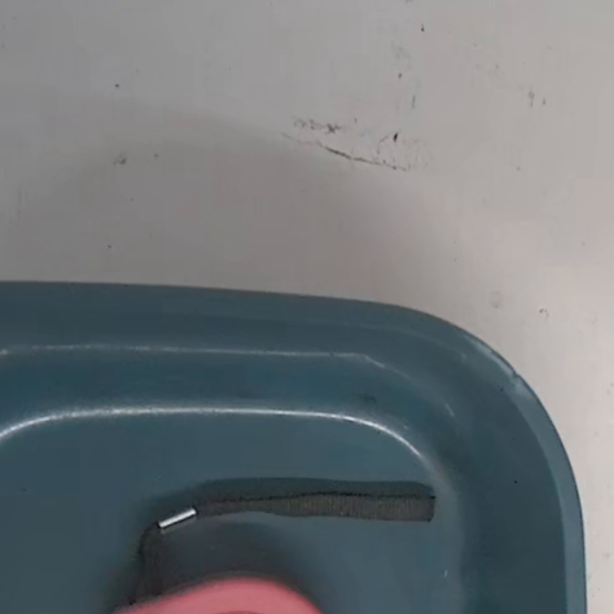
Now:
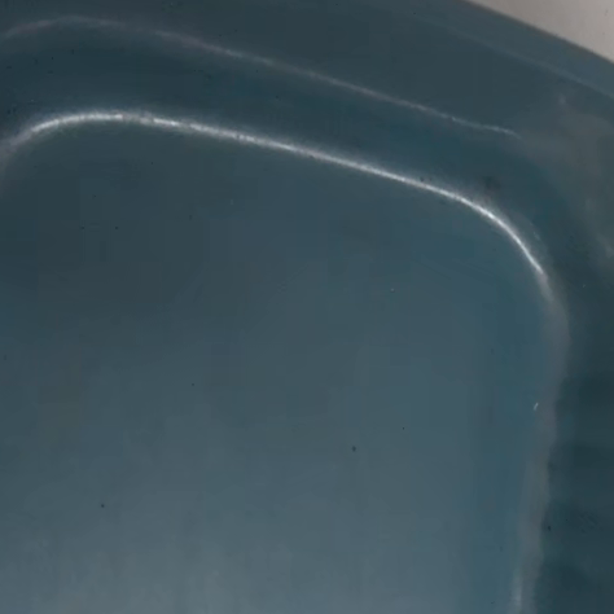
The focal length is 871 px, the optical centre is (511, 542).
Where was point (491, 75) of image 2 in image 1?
[304, 341]
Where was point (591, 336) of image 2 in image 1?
[469, 509]
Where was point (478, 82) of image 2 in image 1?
[298, 346]
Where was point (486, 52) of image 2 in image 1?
[288, 330]
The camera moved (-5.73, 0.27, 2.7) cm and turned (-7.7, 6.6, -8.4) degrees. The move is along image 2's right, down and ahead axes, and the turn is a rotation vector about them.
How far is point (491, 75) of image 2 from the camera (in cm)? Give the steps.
Same point in image 1: (304, 341)
Lens distortion: small, but non-square pixels can throw off triangulation
Depth by eye ≈ 15.8 cm
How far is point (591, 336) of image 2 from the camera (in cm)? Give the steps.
Same point in image 1: (469, 509)
Lens distortion: small, but non-square pixels can throw off triangulation
Depth by eye ≈ 22.0 cm
